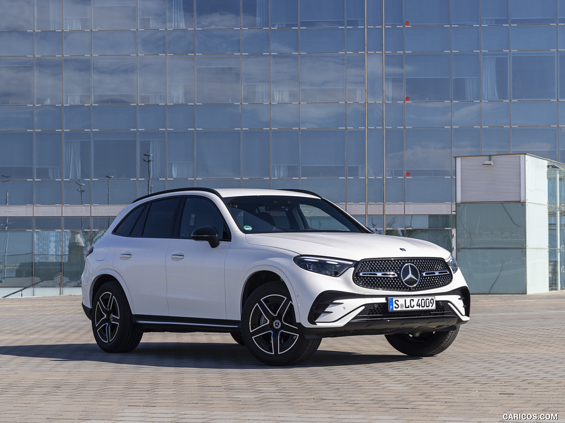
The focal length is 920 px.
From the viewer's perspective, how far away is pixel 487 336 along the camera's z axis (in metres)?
12.0

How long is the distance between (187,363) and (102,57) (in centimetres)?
2980

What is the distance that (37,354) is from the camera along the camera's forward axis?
33.4 feet

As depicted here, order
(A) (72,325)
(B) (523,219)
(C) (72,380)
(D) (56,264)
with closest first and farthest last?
(C) (72,380) → (A) (72,325) → (B) (523,219) → (D) (56,264)

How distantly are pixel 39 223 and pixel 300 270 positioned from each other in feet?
100

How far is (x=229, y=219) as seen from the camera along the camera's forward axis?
898 centimetres

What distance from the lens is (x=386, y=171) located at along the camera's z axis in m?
36.1

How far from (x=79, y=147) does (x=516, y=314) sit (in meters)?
23.7

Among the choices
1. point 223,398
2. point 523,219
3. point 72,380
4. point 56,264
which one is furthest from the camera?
point 56,264

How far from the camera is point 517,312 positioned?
18.0 meters

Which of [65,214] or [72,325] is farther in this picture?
[65,214]

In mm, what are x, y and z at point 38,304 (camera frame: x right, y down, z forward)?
(-6504, 2482, 24625)

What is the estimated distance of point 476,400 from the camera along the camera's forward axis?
20.2ft

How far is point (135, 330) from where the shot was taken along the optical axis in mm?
9938

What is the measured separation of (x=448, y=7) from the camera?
119 feet

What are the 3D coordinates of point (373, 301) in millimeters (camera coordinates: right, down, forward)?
(782, 768, 7902)

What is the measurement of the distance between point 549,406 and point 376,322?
228cm

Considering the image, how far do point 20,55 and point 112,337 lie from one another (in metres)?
29.5

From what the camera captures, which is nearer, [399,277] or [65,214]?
[399,277]

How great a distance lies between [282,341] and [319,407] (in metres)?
2.22

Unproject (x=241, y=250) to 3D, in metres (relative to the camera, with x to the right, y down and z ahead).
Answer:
(-0.38, 0.36, 8.57)

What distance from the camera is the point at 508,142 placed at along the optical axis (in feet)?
119

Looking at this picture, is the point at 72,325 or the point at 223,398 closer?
the point at 223,398
